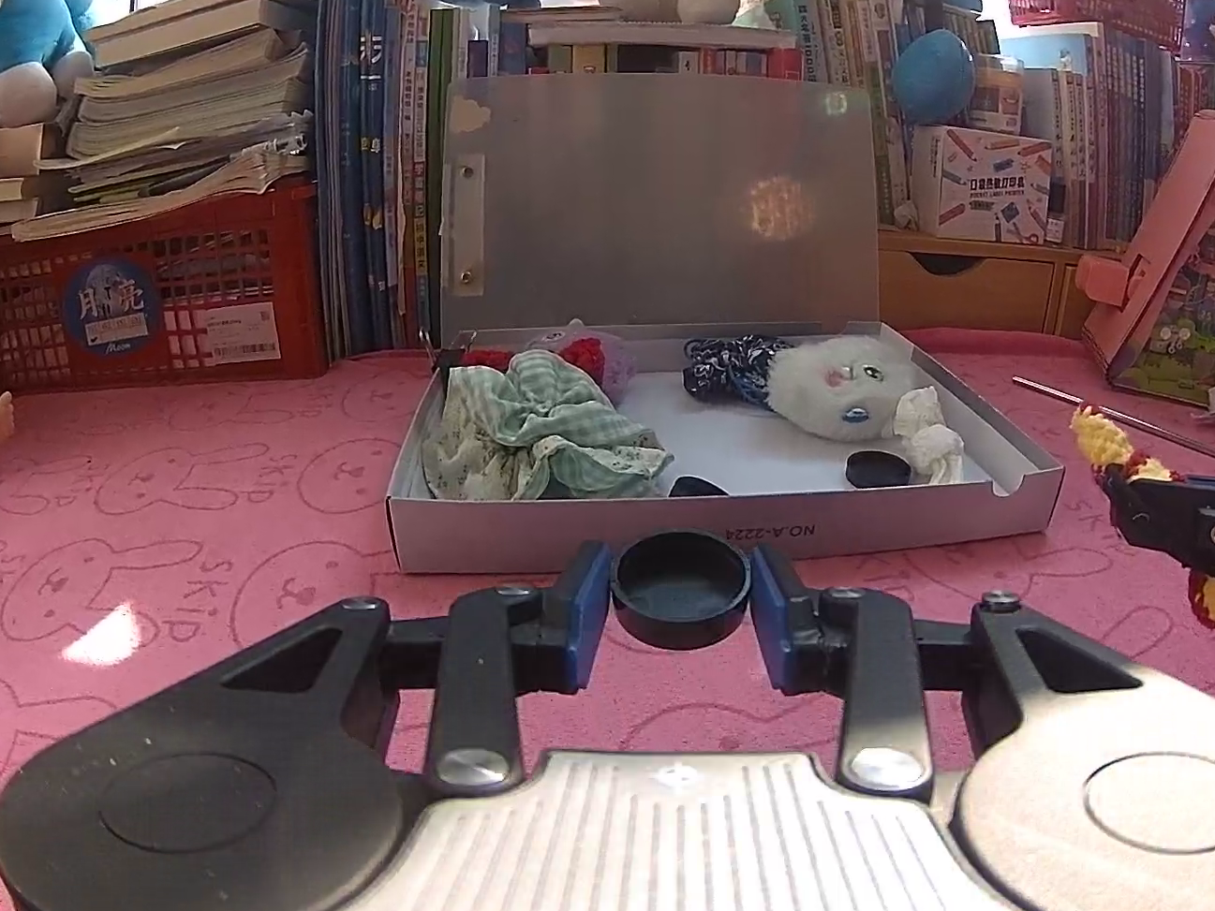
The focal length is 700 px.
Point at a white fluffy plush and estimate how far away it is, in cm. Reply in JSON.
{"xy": [840, 388], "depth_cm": 36.7}
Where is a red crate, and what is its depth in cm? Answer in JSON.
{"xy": [138, 303], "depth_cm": 40.9}
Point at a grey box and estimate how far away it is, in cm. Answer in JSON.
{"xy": [612, 202], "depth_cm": 47.2}
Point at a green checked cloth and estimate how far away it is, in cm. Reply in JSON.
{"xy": [533, 430], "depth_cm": 29.4}
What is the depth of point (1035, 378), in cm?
50.3
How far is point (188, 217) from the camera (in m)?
0.393
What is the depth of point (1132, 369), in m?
0.476
